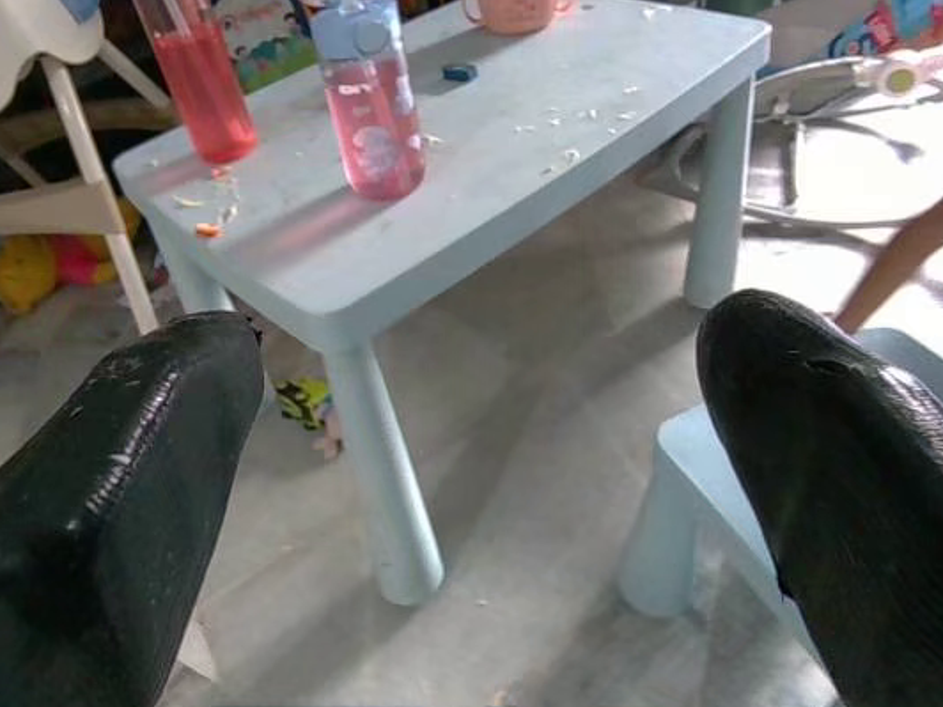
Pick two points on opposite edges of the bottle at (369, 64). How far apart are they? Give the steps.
Real size ≈ 7.3 cm
Opposite edges: (325, 78), (403, 55)
Size in the image = sqrt((403 - 325)^2 + (78 - 55)^2) = 81 px
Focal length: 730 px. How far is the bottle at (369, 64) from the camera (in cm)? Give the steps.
Depth = focal length * real size / size in the image = 730 * 7.3 / 81 = 65.8 cm
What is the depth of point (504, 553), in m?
0.905
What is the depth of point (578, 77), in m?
0.869
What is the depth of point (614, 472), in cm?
96.5
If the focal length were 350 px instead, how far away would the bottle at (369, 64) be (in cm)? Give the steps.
Depth = focal length * real size / size in the image = 350 * 7.3 / 81 = 31.5 cm
